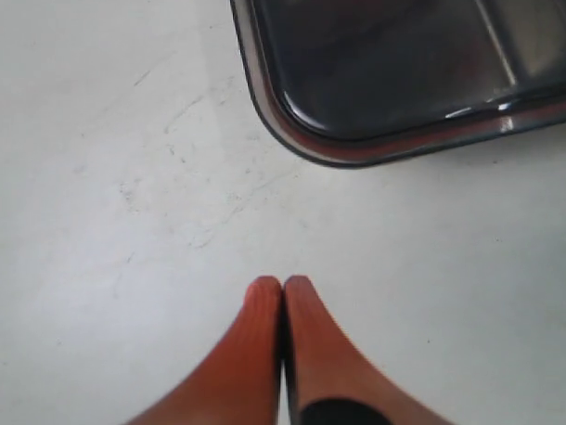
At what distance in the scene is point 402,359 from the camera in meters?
0.24

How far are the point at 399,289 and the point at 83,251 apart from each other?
0.18 m

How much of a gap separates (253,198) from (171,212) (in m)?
0.05

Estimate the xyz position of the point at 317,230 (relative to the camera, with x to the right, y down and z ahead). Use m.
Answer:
(0.019, 0.010, 0.248)

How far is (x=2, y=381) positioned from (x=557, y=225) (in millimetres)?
312

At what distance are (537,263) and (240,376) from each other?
206 millimetres

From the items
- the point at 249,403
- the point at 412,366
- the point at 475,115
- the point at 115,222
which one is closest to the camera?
the point at 249,403

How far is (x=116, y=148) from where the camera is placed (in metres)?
0.27

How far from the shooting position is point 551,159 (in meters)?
0.23

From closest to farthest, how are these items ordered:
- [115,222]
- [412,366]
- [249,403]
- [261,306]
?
1. [249,403]
2. [261,306]
3. [412,366]
4. [115,222]

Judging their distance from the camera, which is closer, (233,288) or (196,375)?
(196,375)

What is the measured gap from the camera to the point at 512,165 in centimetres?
23.7

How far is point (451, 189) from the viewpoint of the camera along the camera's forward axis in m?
0.24

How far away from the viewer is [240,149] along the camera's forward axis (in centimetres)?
25.7

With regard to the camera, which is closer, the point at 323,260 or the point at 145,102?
the point at 323,260

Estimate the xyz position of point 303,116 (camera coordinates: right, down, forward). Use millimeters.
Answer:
(8, -38, 178)

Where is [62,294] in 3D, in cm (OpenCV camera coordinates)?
(-12.6, 4.7, 26.5)

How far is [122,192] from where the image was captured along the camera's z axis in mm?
265

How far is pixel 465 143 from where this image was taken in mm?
171

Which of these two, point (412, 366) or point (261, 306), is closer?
point (261, 306)

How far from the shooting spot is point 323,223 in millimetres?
247

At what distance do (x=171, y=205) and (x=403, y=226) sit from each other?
12.8 cm

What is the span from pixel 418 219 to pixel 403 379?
8.1cm
